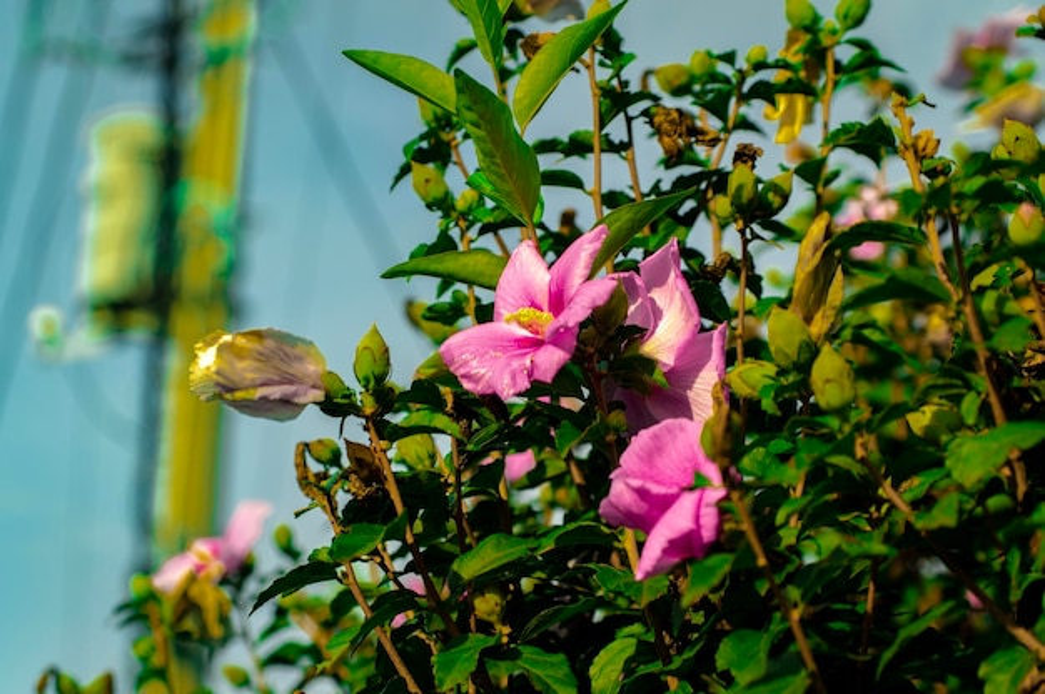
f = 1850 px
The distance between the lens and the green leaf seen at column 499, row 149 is 82.2 centimetres.
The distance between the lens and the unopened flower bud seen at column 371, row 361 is 84.0 centimetres.
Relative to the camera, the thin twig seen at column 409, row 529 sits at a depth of 83.4 centimetres.
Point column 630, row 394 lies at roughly 84.1 centimetres from the camera.
